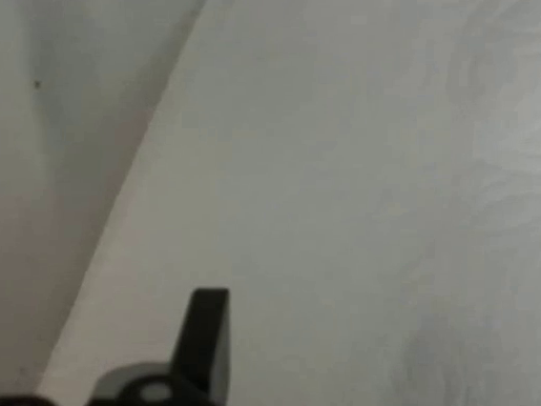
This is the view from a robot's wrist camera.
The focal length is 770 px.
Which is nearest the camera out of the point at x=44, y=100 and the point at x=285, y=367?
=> point at x=44, y=100
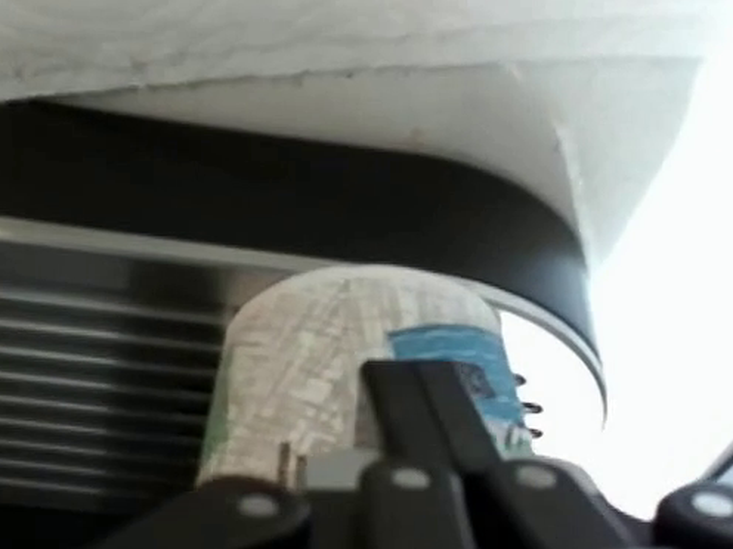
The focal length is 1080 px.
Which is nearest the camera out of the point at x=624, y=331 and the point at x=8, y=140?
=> point at x=8, y=140
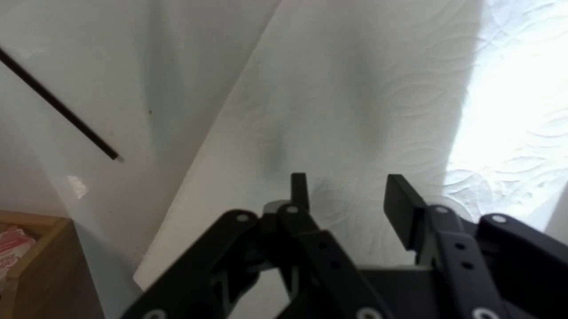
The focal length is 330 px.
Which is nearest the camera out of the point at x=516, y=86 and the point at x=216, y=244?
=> point at x=216, y=244
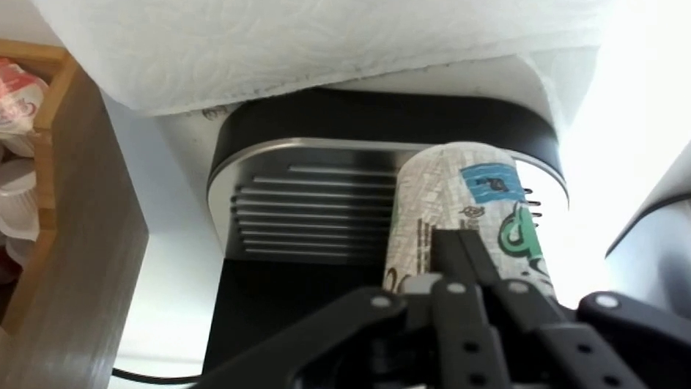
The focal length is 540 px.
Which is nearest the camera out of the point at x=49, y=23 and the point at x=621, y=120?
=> point at x=49, y=23
